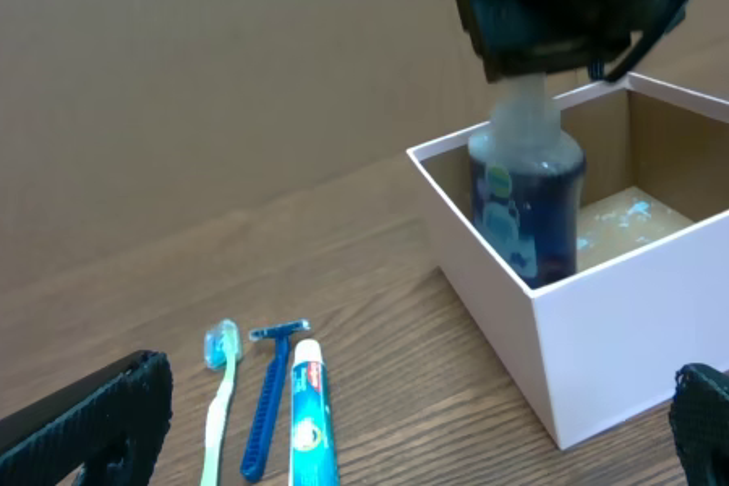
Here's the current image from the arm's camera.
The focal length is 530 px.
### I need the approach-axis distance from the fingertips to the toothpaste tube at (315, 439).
12.4 cm

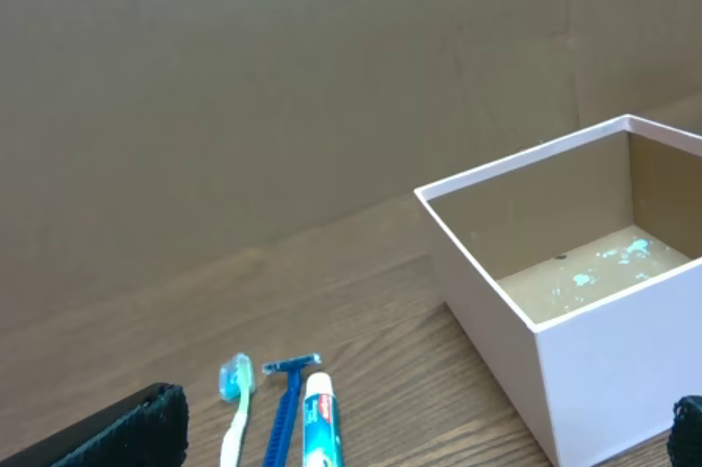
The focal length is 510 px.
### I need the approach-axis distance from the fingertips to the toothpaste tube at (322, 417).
16.0 cm

